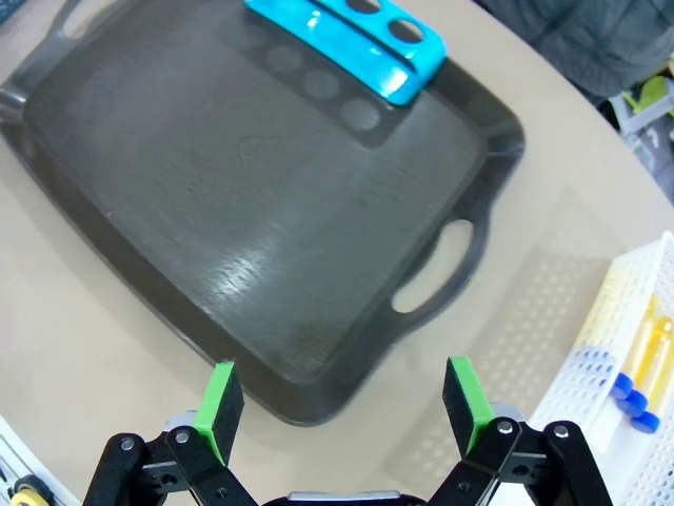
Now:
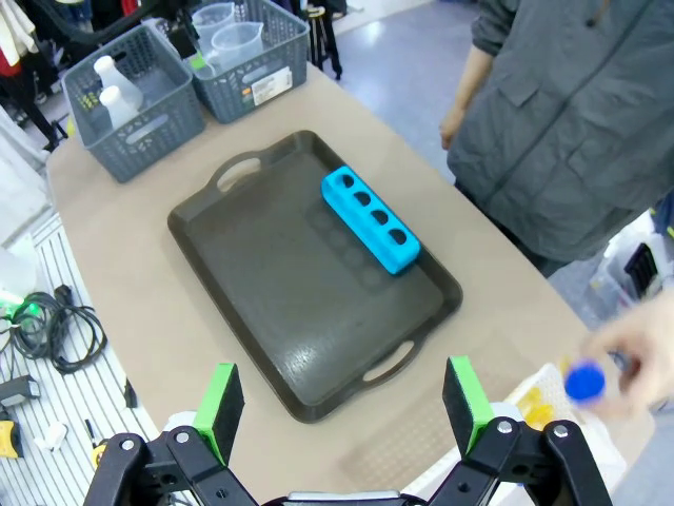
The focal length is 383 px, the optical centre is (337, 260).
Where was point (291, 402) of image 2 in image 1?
[270, 389]
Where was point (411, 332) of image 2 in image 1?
[455, 204]
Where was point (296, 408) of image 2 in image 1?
[283, 398]
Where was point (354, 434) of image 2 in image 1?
[397, 411]
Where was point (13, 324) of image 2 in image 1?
out of view
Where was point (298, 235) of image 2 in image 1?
[211, 68]
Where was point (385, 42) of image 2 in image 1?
out of view
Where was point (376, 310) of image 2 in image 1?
[385, 172]
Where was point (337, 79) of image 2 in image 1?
out of view
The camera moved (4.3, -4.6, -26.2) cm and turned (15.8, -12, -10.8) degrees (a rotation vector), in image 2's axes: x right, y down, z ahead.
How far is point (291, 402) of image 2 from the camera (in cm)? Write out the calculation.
Match in image 1: (270, 389)
Lens distortion: too large to triangulate
Depth by eye ≈ 46.8 cm
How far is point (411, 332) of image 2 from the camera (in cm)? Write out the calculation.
Match in image 1: (455, 204)
Lens distortion: small
Corrected for the turn = (455, 204) rotated by (-15.8, 12, 10.8) degrees = (551, 344)
Shift in x = 551 − 411 = 140 px
Pixels from centre = 551 − 337 = 214 px
Depth = (focal length × move right − pixels from centre × move ahead) ÷ shift = (383 × 4.3 − 214 × (-26.2)) ÷ 140 = (1646.9 − (-5606.8)) ÷ 140 = 7253.7 ÷ 140 = 51.8 cm
